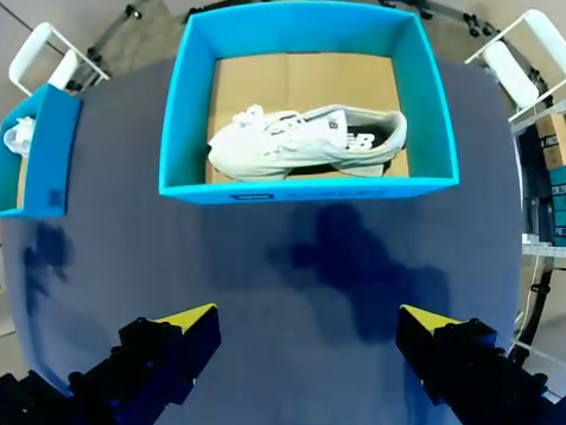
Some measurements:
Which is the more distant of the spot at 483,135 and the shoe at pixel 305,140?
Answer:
The spot at 483,135.
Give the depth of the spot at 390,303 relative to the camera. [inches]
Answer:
About 15.1 in.
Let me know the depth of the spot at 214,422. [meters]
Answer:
About 0.389 m.
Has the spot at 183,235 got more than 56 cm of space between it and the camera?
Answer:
No.
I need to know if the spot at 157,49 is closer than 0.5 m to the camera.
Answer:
No.
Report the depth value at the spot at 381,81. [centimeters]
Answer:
About 40.6 cm.
